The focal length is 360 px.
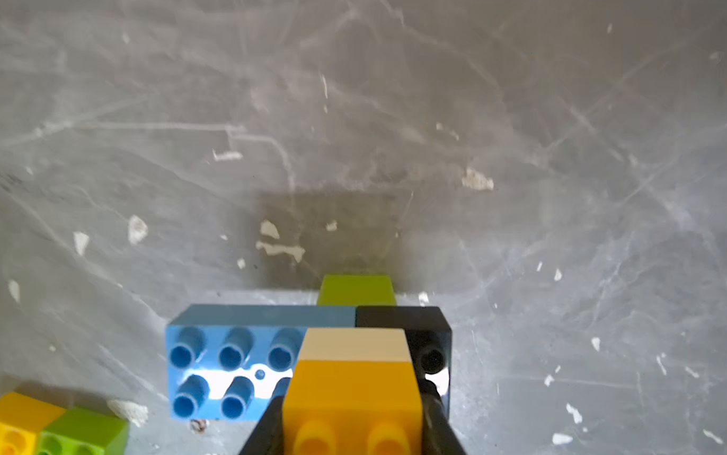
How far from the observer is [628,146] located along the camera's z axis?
0.566ft

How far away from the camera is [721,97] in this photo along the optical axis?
17.0 cm

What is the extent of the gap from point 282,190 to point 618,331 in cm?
17.8

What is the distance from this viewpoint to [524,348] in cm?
18.4

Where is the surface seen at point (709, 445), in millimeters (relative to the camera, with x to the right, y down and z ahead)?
(173, 102, 190)

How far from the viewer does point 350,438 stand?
2.92 inches

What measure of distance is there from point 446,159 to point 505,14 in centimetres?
6.8

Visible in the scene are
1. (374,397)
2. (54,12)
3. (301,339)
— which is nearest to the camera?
(374,397)

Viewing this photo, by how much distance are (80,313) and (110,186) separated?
65 mm

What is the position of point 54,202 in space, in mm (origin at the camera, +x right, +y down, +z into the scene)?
(-158, -12, 174)

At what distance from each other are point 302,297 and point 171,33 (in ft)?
0.450

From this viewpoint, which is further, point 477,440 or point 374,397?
point 477,440

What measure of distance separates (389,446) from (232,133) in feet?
0.478

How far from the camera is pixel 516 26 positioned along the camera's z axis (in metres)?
0.166

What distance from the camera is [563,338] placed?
18.3 centimetres

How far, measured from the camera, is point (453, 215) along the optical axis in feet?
0.576

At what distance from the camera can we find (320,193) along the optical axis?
174 millimetres

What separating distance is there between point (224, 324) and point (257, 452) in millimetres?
60

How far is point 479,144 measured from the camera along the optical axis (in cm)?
17.2

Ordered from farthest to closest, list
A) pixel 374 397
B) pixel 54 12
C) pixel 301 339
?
pixel 54 12
pixel 301 339
pixel 374 397

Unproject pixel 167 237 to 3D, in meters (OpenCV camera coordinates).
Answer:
(-0.100, 0.004, 0.176)

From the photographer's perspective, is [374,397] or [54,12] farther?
[54,12]
